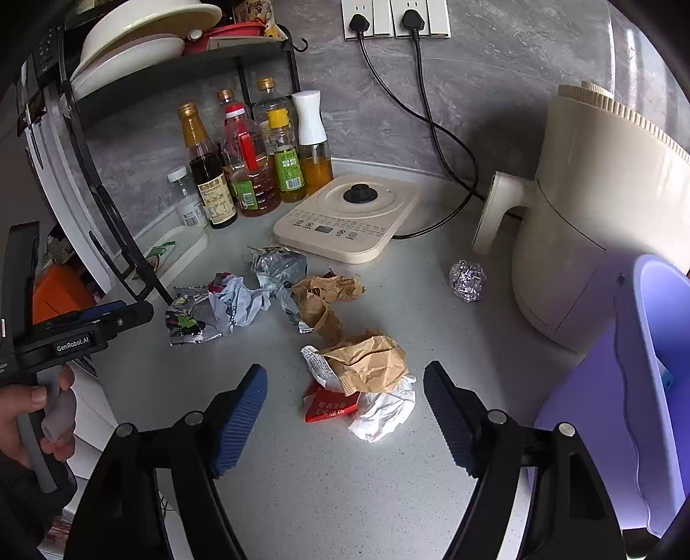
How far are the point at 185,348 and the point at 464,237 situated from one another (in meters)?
0.41

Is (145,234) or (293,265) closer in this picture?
(293,265)

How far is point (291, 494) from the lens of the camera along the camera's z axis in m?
0.17

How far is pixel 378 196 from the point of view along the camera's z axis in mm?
409

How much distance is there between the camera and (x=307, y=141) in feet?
1.35

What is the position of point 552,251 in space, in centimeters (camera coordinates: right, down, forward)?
(19.0, -4.0, 18.6)

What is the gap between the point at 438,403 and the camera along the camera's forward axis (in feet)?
0.31

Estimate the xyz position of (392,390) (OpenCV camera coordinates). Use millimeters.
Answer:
(38, 76, 201)

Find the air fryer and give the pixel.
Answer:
(604, 206)

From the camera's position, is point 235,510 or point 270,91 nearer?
point 235,510

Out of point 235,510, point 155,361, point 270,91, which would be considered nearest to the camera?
point 235,510

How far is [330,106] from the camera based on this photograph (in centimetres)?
40.9

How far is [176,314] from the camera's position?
0.26 m

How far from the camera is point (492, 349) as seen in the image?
0.24 meters

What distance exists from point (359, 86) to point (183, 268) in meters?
0.43

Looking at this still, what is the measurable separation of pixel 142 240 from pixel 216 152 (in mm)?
224

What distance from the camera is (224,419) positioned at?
2.84 inches

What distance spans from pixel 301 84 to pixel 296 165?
0.18 metres
